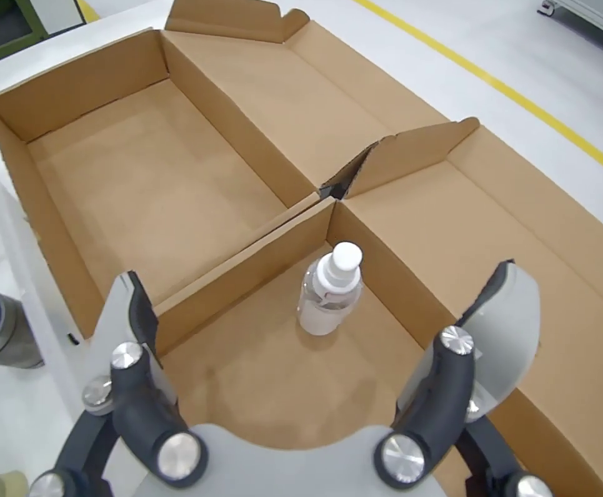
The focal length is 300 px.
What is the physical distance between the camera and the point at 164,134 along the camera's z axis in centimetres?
36.8

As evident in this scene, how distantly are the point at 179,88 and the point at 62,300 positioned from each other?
12.36 inches

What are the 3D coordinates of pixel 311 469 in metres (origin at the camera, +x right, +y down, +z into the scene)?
(0.002, 0.043, 0.056)

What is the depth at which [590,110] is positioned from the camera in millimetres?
1520

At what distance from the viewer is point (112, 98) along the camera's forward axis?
15.04 inches

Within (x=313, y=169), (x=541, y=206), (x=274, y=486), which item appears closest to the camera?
(x=274, y=486)

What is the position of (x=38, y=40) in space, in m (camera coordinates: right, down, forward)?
(-0.670, -0.531, 0.711)

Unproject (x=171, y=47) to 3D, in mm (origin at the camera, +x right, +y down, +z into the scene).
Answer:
(-159, -243, 354)

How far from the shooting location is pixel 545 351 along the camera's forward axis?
22.5 centimetres

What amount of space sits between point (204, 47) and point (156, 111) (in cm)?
10.1

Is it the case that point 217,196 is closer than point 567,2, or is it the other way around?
point 217,196

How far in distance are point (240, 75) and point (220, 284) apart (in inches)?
10.02

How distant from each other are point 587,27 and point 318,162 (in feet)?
10.546

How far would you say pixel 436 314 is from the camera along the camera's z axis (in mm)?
233

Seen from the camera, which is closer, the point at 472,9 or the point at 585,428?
the point at 585,428

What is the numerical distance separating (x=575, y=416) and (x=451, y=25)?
2.288 m

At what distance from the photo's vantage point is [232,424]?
0.784 feet

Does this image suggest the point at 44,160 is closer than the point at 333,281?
No

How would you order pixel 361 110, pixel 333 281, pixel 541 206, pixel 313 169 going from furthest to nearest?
pixel 361 110
pixel 541 206
pixel 313 169
pixel 333 281

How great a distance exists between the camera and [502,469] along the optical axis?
0.071 metres

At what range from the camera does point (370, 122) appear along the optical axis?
0.402m

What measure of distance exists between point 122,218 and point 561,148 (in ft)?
5.833

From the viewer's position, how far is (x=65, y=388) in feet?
0.530
